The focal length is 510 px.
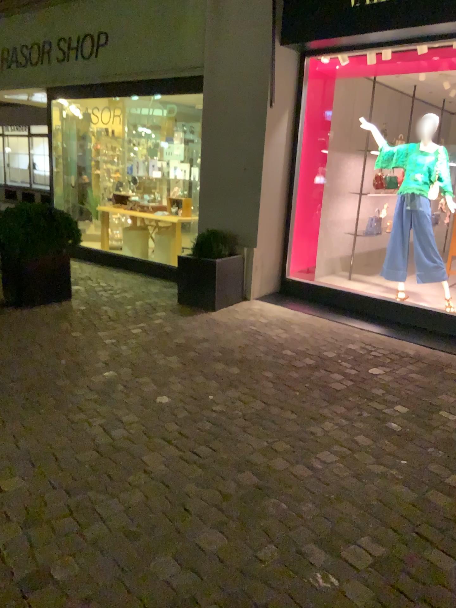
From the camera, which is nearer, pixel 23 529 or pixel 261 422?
pixel 23 529

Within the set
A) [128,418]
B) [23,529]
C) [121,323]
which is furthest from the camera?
[121,323]

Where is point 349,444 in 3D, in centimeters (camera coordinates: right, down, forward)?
(65, 78, 268)

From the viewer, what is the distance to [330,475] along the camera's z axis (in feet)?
7.89

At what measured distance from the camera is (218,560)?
185 centimetres

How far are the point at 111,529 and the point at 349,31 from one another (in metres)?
4.27

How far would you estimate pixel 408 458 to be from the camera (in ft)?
8.40

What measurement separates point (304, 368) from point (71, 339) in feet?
6.06

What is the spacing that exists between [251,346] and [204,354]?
1.40ft

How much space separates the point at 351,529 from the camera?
2049 mm

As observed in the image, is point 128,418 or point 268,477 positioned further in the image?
point 128,418

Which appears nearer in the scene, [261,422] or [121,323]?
[261,422]

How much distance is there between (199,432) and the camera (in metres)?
2.76

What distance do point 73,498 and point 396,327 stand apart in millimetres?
3490

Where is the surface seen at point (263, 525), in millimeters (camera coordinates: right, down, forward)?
(148, 921, 2053)

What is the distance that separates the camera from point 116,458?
8.13 feet

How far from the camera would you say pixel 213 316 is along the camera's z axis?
4910mm

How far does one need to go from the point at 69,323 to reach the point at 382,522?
3.18m

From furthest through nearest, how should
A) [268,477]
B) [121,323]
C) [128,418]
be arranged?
1. [121,323]
2. [128,418]
3. [268,477]

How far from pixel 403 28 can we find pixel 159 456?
12.6 ft

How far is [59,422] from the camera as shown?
2.79m

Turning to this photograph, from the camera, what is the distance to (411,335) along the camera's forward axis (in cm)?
459

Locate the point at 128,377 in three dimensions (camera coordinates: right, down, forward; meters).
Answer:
(-0.66, 0.54, 3.40)
